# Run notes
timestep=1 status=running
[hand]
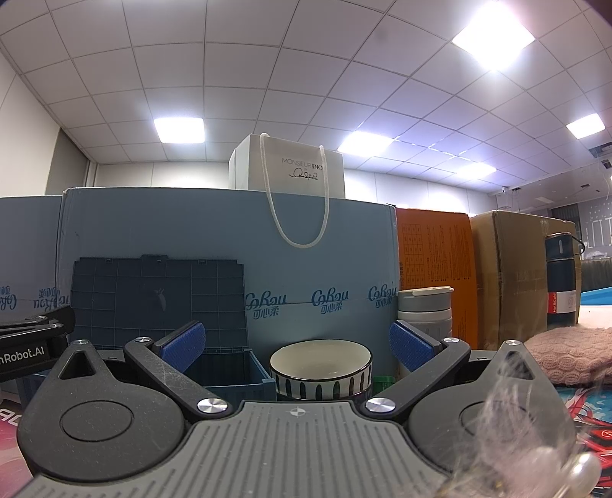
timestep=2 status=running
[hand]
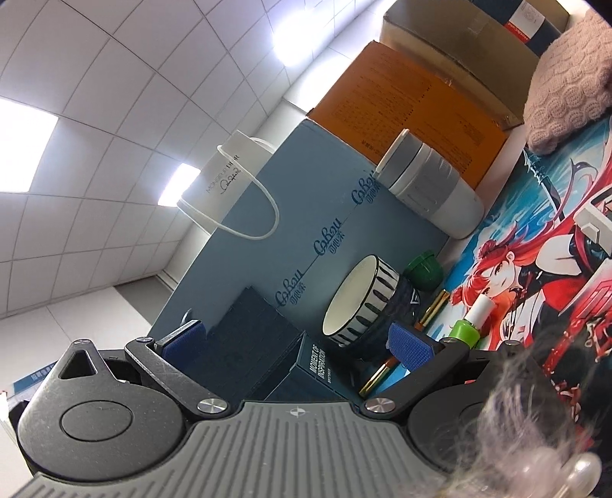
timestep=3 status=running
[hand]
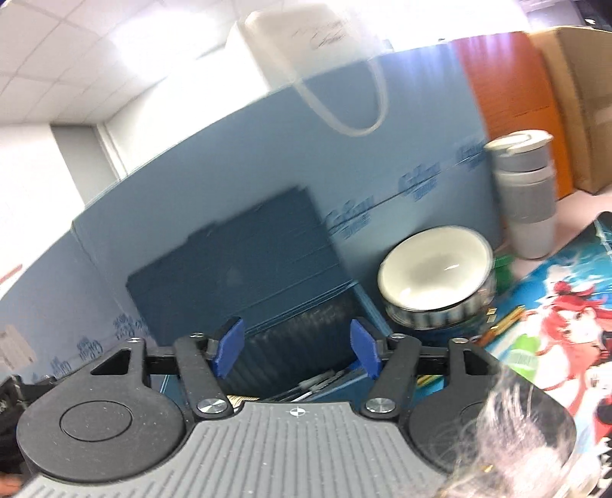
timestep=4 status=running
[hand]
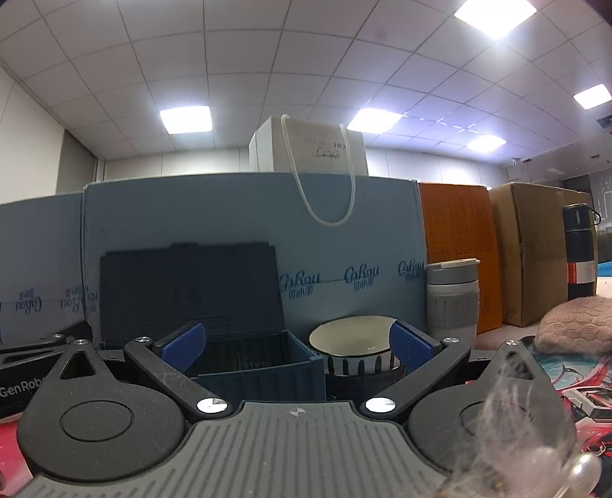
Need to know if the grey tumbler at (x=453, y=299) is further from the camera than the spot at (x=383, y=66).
No.

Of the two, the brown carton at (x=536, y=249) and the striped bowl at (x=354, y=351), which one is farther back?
brown carton

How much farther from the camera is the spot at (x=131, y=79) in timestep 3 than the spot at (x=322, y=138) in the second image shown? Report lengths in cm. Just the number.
213.2

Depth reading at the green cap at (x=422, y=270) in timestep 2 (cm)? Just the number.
30.7

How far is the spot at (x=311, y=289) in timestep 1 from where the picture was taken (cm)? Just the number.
35.5

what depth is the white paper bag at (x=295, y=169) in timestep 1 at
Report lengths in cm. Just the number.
39.1

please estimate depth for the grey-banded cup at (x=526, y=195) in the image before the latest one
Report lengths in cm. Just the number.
22.8

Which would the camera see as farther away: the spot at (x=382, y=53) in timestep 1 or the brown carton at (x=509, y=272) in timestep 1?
spot at (x=382, y=53) in timestep 1

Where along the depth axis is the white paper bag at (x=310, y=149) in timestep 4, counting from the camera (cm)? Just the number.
37.8

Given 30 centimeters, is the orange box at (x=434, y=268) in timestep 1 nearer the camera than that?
No.

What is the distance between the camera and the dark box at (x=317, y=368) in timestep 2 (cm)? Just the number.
27.9

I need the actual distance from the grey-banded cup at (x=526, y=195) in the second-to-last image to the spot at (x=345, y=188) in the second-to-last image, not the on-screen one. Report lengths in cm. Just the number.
20.4

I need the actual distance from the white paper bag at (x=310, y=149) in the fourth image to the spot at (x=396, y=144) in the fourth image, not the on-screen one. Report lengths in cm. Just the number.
429.7

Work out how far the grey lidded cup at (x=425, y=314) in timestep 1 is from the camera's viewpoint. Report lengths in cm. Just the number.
34.0

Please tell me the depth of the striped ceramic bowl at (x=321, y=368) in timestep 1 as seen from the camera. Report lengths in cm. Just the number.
27.3

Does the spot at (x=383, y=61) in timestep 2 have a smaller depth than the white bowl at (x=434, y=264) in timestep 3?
No.

